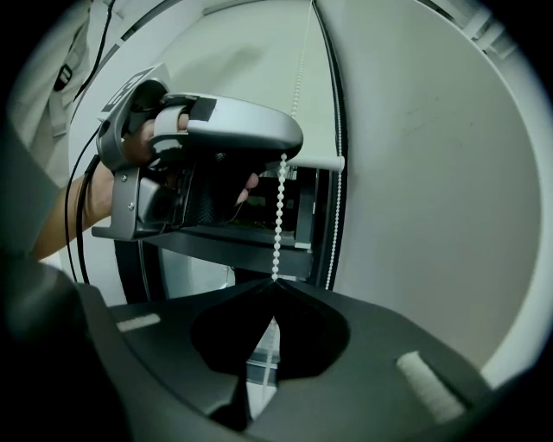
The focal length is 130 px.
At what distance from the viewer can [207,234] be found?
0.957 ft

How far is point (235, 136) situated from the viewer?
79mm

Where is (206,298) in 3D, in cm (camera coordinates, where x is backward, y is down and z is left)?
(-4.9, 3.6, 3.3)

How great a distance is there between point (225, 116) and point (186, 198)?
83 millimetres

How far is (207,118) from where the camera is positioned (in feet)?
0.22

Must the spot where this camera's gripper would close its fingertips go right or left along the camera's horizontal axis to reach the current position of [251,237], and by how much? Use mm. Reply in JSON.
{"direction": "left", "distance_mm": 49}

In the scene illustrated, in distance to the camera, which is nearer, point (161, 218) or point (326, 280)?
point (161, 218)

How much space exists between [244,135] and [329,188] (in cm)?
17.7

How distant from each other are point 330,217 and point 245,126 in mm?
189

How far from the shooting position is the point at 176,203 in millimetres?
107

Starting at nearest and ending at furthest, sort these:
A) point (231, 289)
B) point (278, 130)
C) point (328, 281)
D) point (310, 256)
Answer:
1. point (231, 289)
2. point (278, 130)
3. point (328, 281)
4. point (310, 256)

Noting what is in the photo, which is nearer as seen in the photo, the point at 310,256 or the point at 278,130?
the point at 278,130

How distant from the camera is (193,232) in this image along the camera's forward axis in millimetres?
298

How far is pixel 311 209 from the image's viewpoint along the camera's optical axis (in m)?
0.26

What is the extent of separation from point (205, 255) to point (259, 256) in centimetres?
14.4

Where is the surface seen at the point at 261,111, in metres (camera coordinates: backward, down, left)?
(-0.079, -0.078, 0.012)

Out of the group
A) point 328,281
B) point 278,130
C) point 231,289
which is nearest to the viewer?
point 231,289

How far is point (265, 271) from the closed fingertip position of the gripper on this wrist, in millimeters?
195

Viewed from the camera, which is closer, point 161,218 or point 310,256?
point 161,218

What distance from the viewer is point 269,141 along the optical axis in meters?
0.09

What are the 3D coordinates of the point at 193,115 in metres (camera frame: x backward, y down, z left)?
(-0.064, -0.069, 0.057)

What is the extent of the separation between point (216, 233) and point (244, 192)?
0.677 feet

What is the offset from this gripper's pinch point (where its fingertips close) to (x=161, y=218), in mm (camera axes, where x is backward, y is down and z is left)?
(13, -53, 97)

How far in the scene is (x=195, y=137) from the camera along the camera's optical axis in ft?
0.24

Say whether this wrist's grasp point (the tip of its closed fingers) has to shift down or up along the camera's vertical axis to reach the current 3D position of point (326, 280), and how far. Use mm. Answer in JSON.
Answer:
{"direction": "down", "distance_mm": 60}

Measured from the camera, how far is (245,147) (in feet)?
0.29

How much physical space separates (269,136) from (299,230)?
0.20 metres
